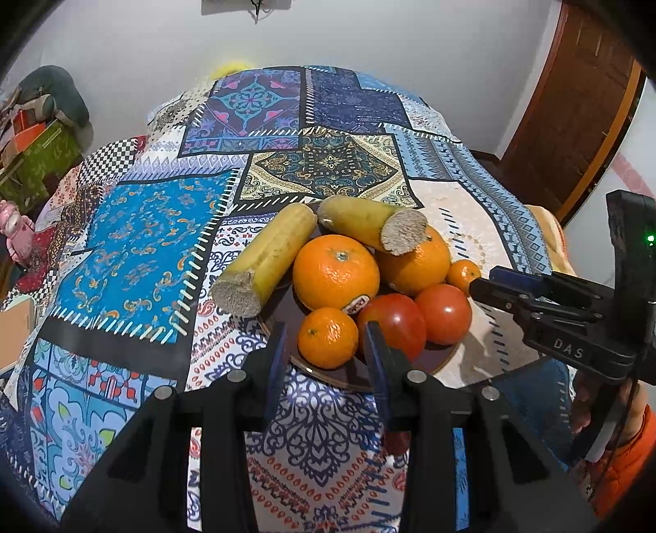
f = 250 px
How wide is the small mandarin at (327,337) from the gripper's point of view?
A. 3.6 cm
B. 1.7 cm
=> A.
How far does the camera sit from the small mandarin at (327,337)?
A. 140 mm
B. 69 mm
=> A.
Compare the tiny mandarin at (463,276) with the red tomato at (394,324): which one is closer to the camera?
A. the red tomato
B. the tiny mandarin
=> A.
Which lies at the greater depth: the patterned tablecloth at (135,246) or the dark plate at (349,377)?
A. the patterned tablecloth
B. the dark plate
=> A.
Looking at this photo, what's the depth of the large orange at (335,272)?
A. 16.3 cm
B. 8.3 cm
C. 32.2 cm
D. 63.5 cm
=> A.
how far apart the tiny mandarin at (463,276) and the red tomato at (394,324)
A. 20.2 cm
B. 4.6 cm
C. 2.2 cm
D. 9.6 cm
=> D.
